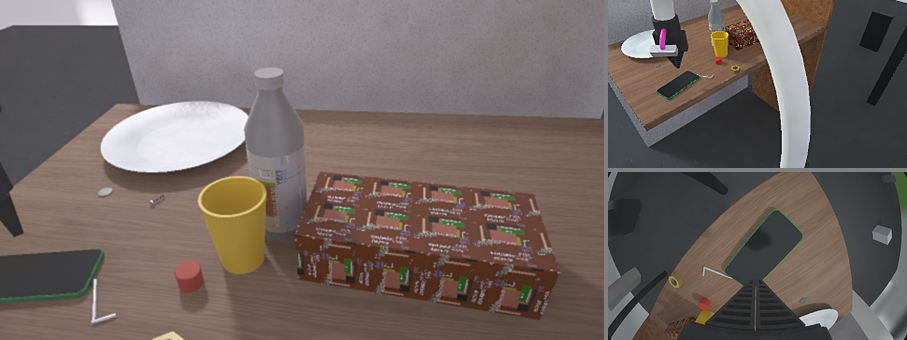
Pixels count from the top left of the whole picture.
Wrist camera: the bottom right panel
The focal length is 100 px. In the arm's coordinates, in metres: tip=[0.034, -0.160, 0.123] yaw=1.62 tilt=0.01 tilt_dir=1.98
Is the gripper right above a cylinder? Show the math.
Cylinder: at (704, 303)
Where the gripper would land: (755, 259)
Error right in the image ≈ -0.118 m
Error up in the image ≈ -0.109 m
Image right, in the arm's axes = (cos(yaw), sin(yaw)) = (cos(1.62), sin(1.62)) = (-0.049, 0.999)
Image up, in the arm's axes = (-sin(yaw), cos(yaw)) = (-0.999, -0.049)
Move = error right × image right + error up × image up = -0.118 × (-0.049, 0.999) + (-0.109) × (-0.999, -0.049) = (0.115, -0.113) m
Goal = tip + move = (0.034, -0.160) + (0.115, -0.113) = (0.149, -0.273) m
Length of the move = √(0.115² + (-0.113)²) = 0.161 m
Lined up (within 0.02 m)? 0.161 ≥ 0.02, so no
